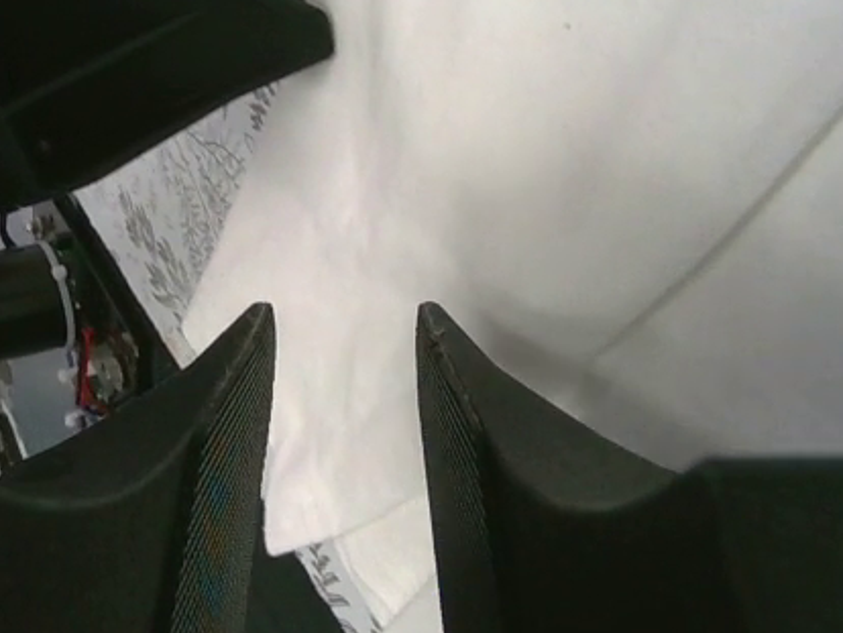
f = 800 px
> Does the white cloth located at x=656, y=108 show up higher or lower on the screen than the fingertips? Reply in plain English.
In the picture, the white cloth located at x=656, y=108 appears higher than the fingertips.
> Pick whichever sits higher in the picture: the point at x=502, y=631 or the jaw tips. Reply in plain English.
In the picture, the jaw tips appear higher than the point at x=502, y=631.
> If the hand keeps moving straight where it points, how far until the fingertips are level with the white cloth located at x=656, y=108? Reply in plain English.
Only counting the approach direction, the white cloth located at x=656, y=108 is forward of the fingertip plane by 1.8cm.
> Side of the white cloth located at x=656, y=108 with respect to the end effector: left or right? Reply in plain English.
Relative to the end effector, the white cloth located at x=656, y=108 falls on the right.
